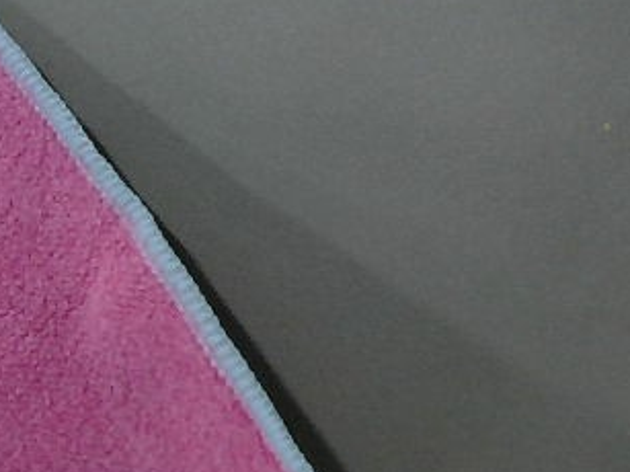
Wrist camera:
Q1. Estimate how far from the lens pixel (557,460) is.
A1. 0.194m

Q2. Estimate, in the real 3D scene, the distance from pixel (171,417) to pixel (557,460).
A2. 0.082m

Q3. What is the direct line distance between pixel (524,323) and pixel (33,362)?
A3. 0.109m

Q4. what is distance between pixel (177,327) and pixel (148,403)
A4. 0.017m

